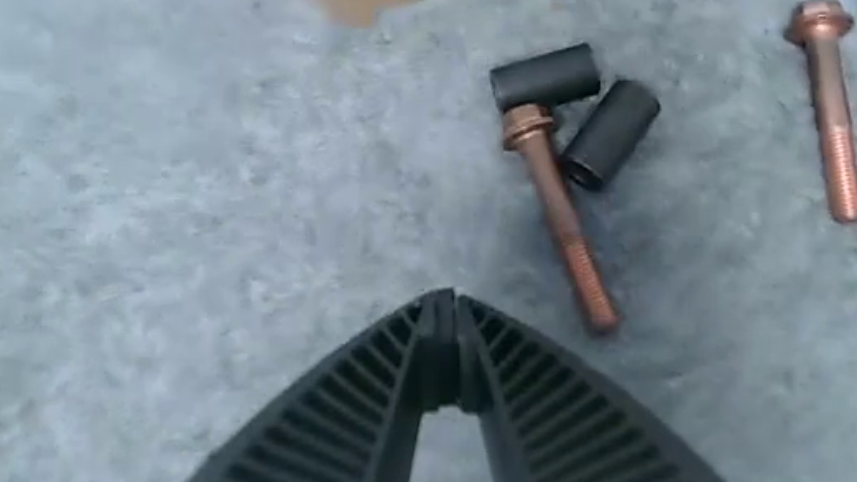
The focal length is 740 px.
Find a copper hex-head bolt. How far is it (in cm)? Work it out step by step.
Pixel: (819, 22)
Edge pixels: (817, 1), (829, 209)
Apparent size = sqrt((829 - 817)^2 + (209 - 1)^2) = 208 px
Actual size ≈ 7.0 cm
Distance from the camera = focal length * actual size / apparent size = 740 * 7.0 / 208 = 24.9 cm
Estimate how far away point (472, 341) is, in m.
0.116
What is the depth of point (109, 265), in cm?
24.4
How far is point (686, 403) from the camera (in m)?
0.220
